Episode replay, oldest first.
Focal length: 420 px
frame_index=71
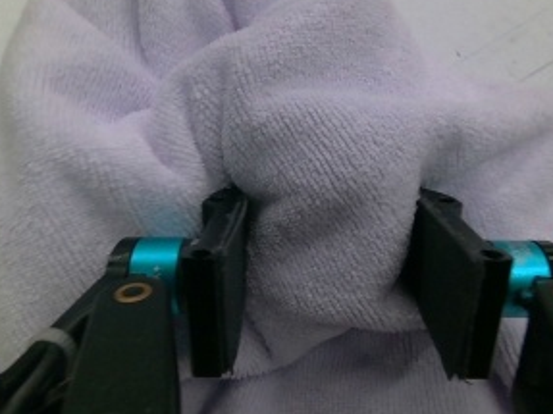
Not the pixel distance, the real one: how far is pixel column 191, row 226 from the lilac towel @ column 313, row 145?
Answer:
approximately 3.4 cm
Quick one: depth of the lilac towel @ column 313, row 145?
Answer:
approximately 8.6 cm
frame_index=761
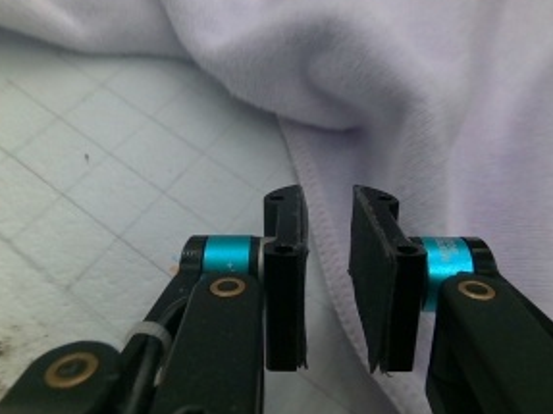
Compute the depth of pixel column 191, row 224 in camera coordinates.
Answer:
approximately 13.1 cm
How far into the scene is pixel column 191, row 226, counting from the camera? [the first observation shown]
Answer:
approximately 9.8 cm
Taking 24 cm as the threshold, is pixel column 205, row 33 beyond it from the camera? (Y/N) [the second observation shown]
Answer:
N
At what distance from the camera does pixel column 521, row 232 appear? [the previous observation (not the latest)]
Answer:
approximately 11.8 cm
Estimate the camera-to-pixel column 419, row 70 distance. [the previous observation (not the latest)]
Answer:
approximately 10.7 cm
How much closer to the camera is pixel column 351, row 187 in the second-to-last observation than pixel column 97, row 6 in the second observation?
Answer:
7.2 cm
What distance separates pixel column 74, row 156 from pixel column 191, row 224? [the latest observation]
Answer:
approximately 4.6 cm
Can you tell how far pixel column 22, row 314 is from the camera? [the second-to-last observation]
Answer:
approximately 9.2 cm
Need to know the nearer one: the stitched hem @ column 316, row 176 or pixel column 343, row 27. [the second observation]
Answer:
pixel column 343, row 27
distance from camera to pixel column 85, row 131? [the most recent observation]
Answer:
approximately 14.2 cm
